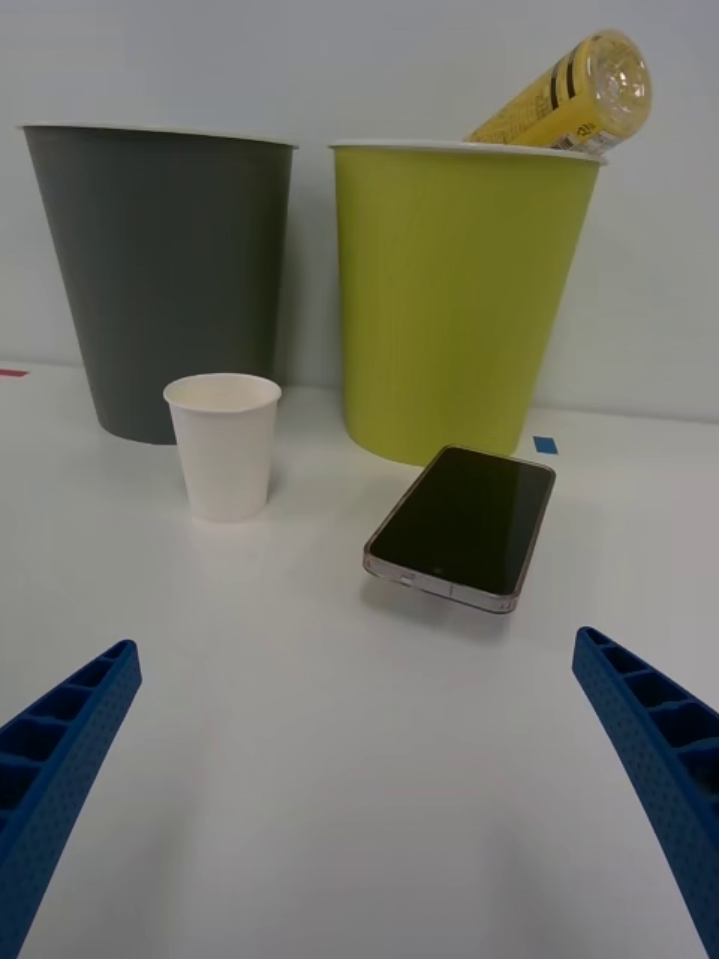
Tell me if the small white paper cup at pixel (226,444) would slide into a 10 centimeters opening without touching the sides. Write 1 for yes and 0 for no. 1
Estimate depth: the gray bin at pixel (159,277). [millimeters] 414 millimeters, roughly.
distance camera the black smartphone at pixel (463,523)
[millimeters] The depth is 330 millimeters.
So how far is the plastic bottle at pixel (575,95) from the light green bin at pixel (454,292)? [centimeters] That's roughly 13.3 centimeters.
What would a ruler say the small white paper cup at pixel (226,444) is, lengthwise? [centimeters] 10.0 centimeters, roughly.
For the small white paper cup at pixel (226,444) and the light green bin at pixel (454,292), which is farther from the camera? The light green bin is further away.
